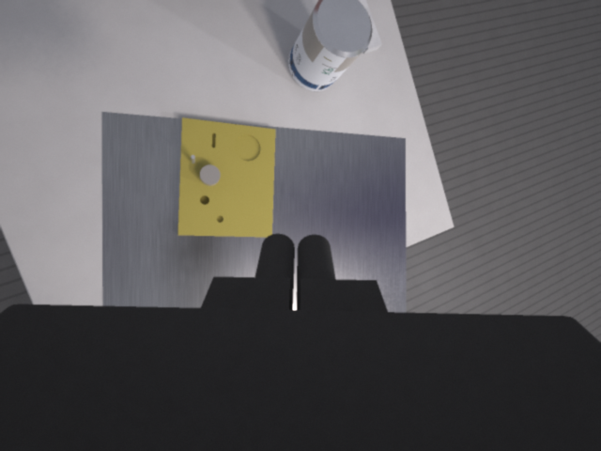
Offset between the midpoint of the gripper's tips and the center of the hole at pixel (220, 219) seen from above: 0.021 metres
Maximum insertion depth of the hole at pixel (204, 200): 0.011 metres
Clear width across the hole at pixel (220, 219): 0.009 metres
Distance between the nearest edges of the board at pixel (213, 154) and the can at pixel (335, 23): 0.077 metres
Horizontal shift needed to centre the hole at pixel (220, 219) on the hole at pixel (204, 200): 0.031 metres
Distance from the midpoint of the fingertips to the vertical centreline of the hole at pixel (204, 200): 0.052 metres
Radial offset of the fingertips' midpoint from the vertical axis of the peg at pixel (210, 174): 0.077 metres
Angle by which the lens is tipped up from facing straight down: 18 deg
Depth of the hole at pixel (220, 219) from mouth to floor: 0.006 metres
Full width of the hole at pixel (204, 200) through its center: 0.012 metres
